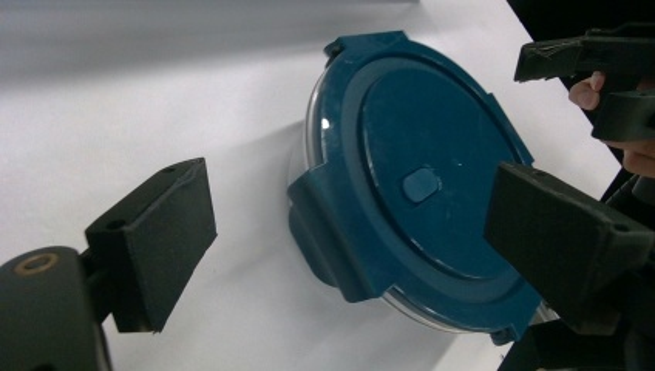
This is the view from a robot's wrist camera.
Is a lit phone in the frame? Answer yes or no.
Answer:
no
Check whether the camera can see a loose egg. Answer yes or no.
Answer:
no
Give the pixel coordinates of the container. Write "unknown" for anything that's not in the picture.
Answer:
[417, 176]
